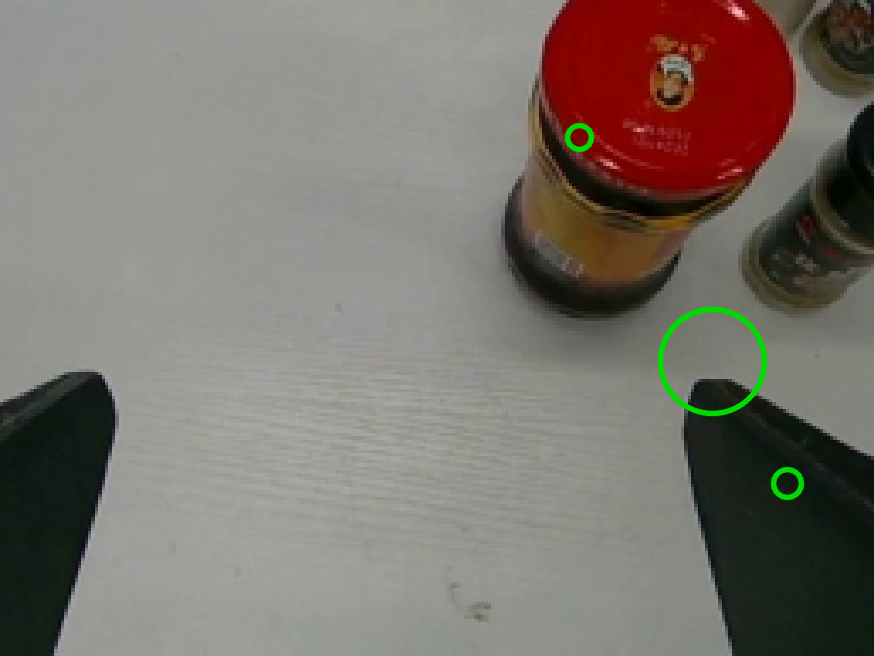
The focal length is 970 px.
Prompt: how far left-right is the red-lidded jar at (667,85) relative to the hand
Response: Right: 0.063m

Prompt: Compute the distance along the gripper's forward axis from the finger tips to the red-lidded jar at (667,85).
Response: 0.110m

